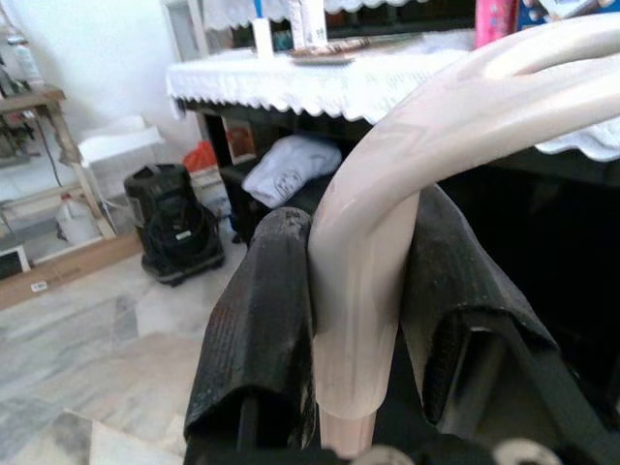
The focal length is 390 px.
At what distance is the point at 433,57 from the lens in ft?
2.00

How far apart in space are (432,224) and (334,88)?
76.2 cm

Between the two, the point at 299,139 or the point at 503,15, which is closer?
the point at 503,15

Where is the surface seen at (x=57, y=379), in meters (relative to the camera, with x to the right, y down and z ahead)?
(-0.728, 0.443, 1.132)

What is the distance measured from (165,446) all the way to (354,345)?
102.5 cm

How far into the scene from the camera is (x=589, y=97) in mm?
66

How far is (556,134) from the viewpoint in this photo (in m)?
0.07

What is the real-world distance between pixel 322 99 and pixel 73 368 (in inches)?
41.55

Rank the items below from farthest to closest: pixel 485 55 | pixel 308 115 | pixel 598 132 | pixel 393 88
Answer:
pixel 308 115, pixel 393 88, pixel 598 132, pixel 485 55

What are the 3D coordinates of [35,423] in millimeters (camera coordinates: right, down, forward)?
(-707, 510, 1014)

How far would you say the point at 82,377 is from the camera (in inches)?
44.32

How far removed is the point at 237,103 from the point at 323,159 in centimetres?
32.7

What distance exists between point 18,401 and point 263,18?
4.038 feet

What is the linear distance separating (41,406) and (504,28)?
1354 millimetres

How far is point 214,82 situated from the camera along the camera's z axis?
1152mm

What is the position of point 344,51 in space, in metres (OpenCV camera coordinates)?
(0.066, -0.340, 0.771)

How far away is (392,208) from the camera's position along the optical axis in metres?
0.06

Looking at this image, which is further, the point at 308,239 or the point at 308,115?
the point at 308,115

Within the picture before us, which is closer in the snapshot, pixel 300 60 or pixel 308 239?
pixel 308 239

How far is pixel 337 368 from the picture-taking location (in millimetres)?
91

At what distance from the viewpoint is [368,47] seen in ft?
2.58

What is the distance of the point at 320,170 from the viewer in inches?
38.38

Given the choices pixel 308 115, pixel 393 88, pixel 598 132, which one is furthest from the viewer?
pixel 308 115
